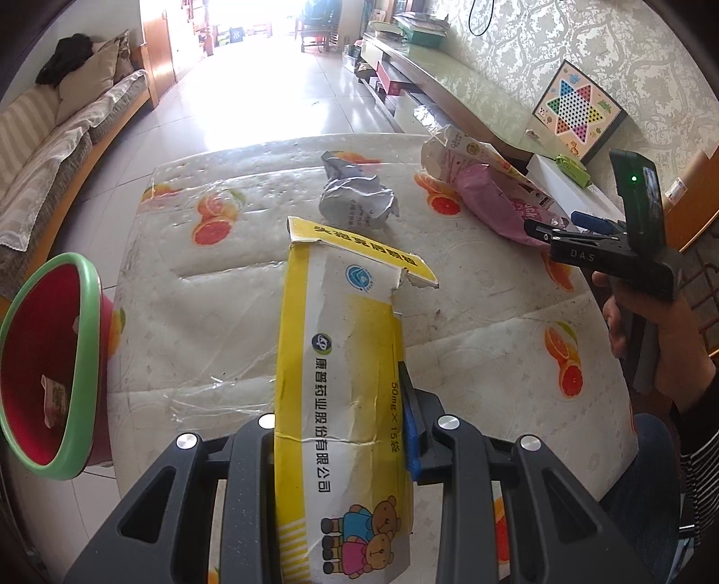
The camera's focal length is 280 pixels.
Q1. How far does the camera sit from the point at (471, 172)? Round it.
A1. Roughly 25 centimeters

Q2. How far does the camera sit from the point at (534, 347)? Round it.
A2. Roughly 22 centimeters

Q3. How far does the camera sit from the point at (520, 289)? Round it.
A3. Roughly 24 centimeters

